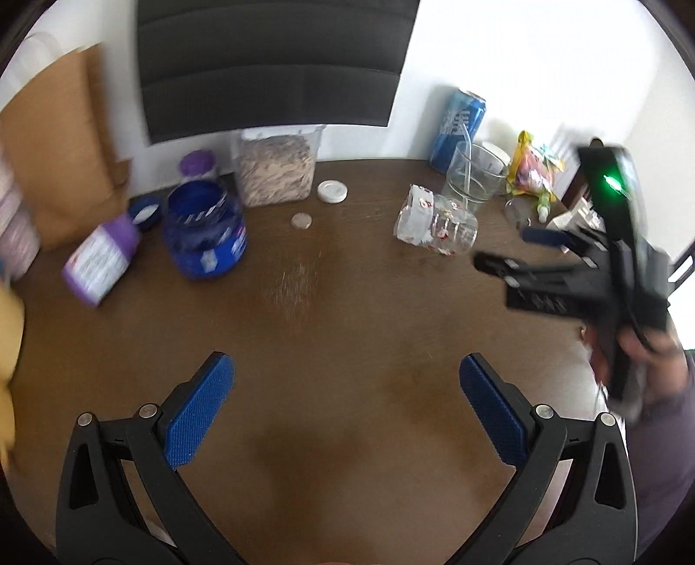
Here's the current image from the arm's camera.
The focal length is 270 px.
How far would I have to move to get from the spot at column 425, row 293 to the spot at column 309, row 399 in a straight line?
Options: 84 mm | 41 mm | 340 mm | 168 mm
168 mm
Is the spot at column 173, row 137 nearer than 90 mm to the camera or not?
Options: No | Yes
No
What's the depth of the spot at column 300, row 266 in this frame?
Options: 474 mm | 281 mm
281 mm
Is the spot at column 425, row 293 or is the spot at column 309, row 399 the farther one from the camera?
Options: the spot at column 309, row 399 | the spot at column 425, row 293
the spot at column 425, row 293
